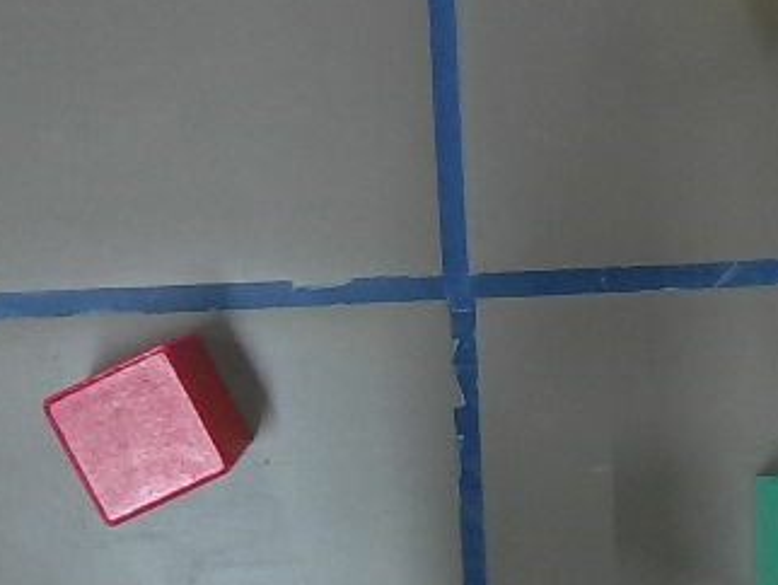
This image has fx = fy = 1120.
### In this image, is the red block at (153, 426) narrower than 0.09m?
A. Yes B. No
A

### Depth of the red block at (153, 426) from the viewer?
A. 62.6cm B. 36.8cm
B

